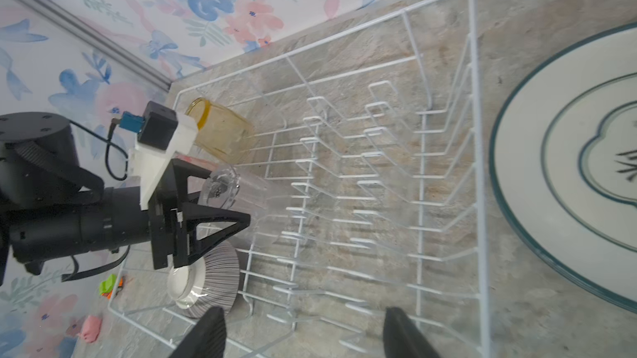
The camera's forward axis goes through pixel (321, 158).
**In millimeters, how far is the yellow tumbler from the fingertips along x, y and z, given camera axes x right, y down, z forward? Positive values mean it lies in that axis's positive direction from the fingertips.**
(-126, -95, 339)

